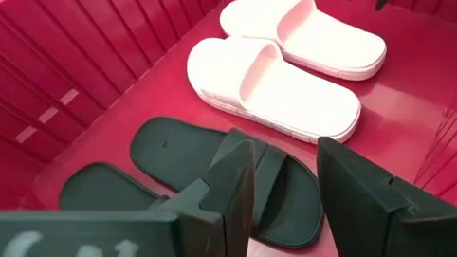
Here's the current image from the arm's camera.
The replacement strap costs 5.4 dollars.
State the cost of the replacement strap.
The replacement strap costs 5.4 dollars.

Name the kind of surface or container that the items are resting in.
A pinkish-red plastic basket or bin

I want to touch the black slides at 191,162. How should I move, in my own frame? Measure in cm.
8.7 cm left, 12.8 cm down and 20.2 cm forward

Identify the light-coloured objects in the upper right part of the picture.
They are a pair of white slide sandals.

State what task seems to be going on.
Picking up or sorting footwear

